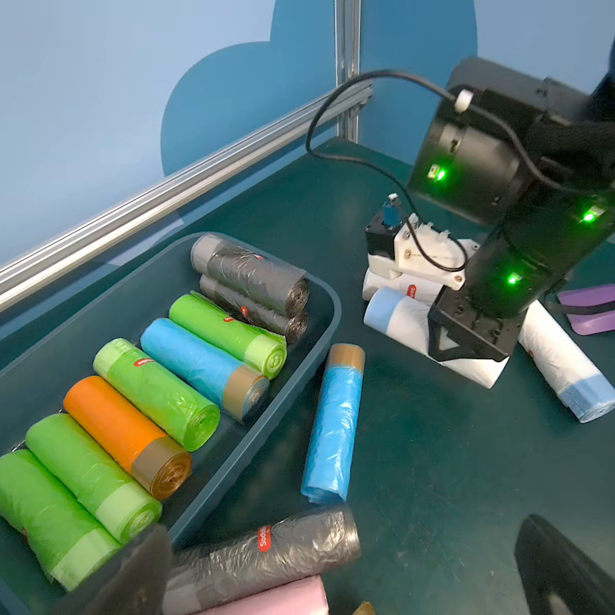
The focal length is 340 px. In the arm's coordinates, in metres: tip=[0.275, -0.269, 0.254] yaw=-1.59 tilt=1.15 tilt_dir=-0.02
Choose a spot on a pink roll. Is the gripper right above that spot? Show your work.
Pink roll: pixel (306, 592)
Going straight down, the gripper lands at: (342, 595)
Gap right in the image ≈ -0.026 m
Gap up in the image ≈ 0.000 m
Image right, in the arm's axes = (cos(yaw), sin(yaw)) = (cos(-1.59), sin(-1.59)) = (-0.019, -1.000)
Image up, in the arm's axes = (-sin(yaw), cos(yaw)) = (1.000, -0.019)
Move = gap right × image right + gap up × image up = -0.026 × (-0.019, -1.000) + 0.000 × (1.000, -0.019) = (0.000, 0.026) m
Goal = tip + move = (0.275, -0.269) + (0.000, 0.026) = (0.275, -0.243) m
Distance to move = √(0.000² + 0.026²) = 0.026 m
Lined up (within 0.02 m)? 0.026 ≥ 0.02, so no
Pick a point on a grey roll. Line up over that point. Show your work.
Grey roll: pixel (269, 280)
Going straight down, the gripper lands at: (342, 595)
Gap right in the image ≈ -0.075 m
Gap up in the image ≈ 0.250 m
Image right, in the arm's axes = (cos(yaw), sin(yaw)) = (cos(-1.59), sin(-1.59)) = (-0.019, -1.000)
Image up, in the arm's axes = (-sin(yaw), cos(yaw)) = (1.000, -0.019)
Move = gap right × image right + gap up × image up = -0.075 × (-0.019, -1.000) + 0.250 × (1.000, -0.019) = (0.251, 0.070) m
Goal = tip + move = (0.275, -0.269) + (0.251, 0.070) = (0.526, -0.199) m
Distance to move = √(0.251² + 0.070²) = 0.261 m
Already lined up (within 0.02 m)? 0.261 ≥ 0.02, so no
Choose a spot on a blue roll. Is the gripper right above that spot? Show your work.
Blue roll: pixel (333, 432)
Going straight down, the gripper lands at: (342, 595)
Gap right in the image ≈ -0.006 m
Gap up in the image ≈ 0.112 m
Image right, in the arm's axes = (cos(yaw), sin(yaw)) = (cos(-1.59), sin(-1.59)) = (-0.019, -1.000)
Image up, in the arm's axes = (-sin(yaw), cos(yaw)) = (1.000, -0.019)
Move = gap right × image right + gap up × image up = -0.006 × (-0.019, -1.000) + 0.112 × (1.000, -0.019) = (0.112, 0.004) m
Goal = tip + move = (0.275, -0.269) + (0.112, 0.004) = (0.387, -0.265) m
Distance to move = √(0.112² + 0.004²) = 0.112 m
Lined up (within 0.02 m)? 0.112 ≥ 0.02, so no
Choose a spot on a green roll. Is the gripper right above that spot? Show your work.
Green roll: pixel (70, 543)
Going straight down, the gripper lands at: (342, 595)
Gap right in the image ≈ -0.213 m
Gap up in the image ≈ 0.029 m
Image right, in the arm's axes = (cos(yaw), sin(yaw)) = (cos(-1.59), sin(-1.59)) = (-0.019, -1.000)
Image up, in the arm's axes = (-sin(yaw), cos(yaw)) = (1.000, -0.019)
Move = gap right × image right + gap up × image up = -0.213 × (-0.019, -1.000) + 0.029 × (1.000, -0.019) = (0.033, 0.212) m
Goal = tip + move = (0.275, -0.269) + (0.033, 0.212) = (0.308, -0.057) m
Distance to move = √(0.033² + 0.212²) = 0.215 m
Lined up (within 0.02 m)? 0.215 ≥ 0.02, so no
